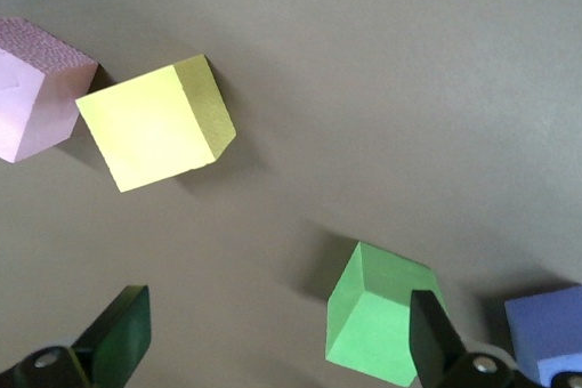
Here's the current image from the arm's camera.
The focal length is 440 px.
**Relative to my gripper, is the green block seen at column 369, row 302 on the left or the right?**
right

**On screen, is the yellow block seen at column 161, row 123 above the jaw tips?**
yes

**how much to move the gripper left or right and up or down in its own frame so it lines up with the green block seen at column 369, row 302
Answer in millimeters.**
right by 48 millimeters / down by 46 millimeters

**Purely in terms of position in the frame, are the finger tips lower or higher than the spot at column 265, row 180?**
lower

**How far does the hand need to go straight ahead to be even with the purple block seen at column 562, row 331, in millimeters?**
125 millimeters

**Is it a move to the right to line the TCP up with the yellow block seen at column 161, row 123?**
no

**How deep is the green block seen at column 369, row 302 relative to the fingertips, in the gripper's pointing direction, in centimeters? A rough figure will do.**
11 centimeters

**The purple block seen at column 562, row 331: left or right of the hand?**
right

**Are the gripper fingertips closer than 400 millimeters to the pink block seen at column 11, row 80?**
yes

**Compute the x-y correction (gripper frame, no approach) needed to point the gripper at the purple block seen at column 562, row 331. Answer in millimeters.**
right by 181 millimeters / down by 74 millimeters

